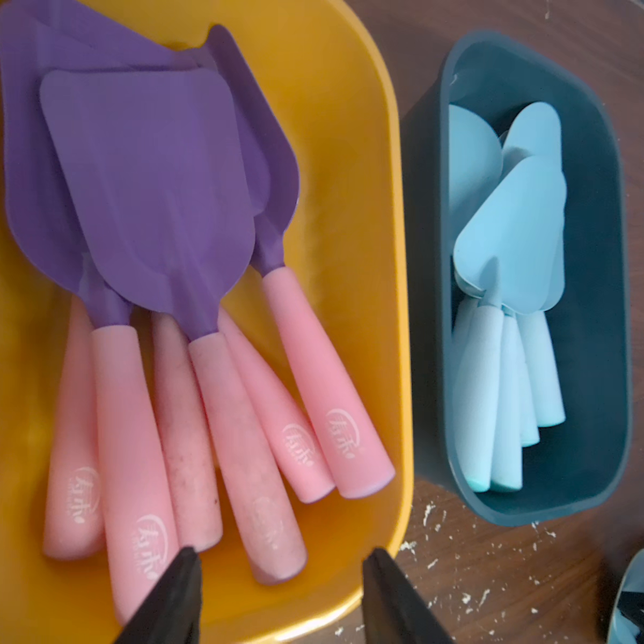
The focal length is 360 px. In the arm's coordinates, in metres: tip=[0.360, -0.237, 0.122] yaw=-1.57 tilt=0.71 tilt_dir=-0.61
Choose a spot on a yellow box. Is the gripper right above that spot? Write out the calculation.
Yellow box: pixel (392, 278)
Where the gripper would land: (215, 480)
Gap right in the image ≈ 0.077 m
Gap up in the image ≈ 0.081 m
Image right, in the arm's axes = (cos(yaw), sin(yaw)) = (cos(-1.57), sin(-1.57)) = (0.001, -1.000)
Image up, in the arm's axes = (-sin(yaw), cos(yaw)) = (1.000, 0.001)
Move = gap right * image right + gap up * image up = 0.077 * (0.001, -1.000) + 0.081 * (1.000, 0.001) = (0.081, -0.077) m
Target = tip + move = (0.360, -0.237) + (0.081, -0.077) = (0.441, -0.314) m
Length of the move = sqrt(0.081^2 + (-0.077)^2) = 0.112 m
Lined up (within 0.02 m)? 0.112 >= 0.02, so no
